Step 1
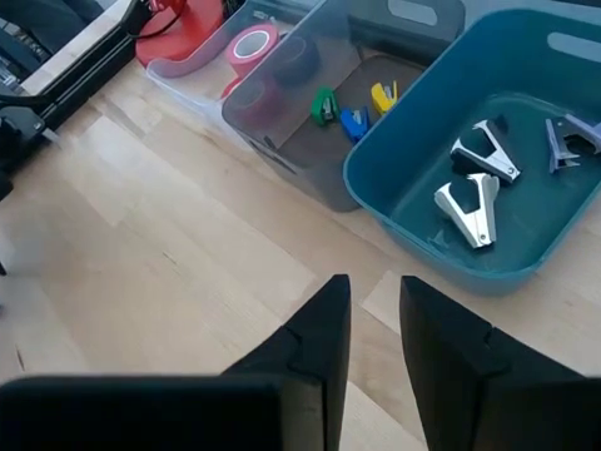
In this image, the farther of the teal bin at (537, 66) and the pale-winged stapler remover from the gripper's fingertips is the teal bin.
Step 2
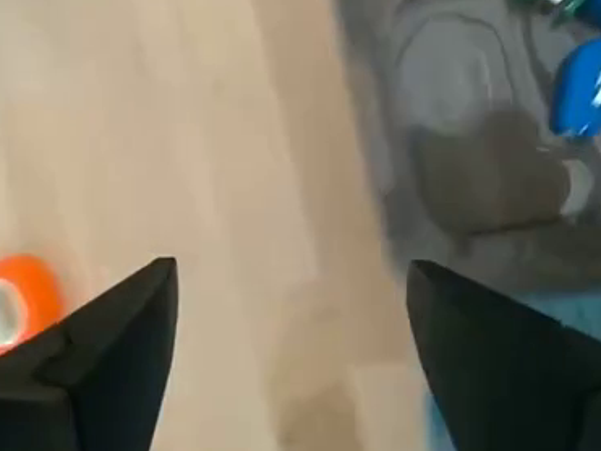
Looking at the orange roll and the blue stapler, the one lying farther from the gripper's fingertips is the orange roll.
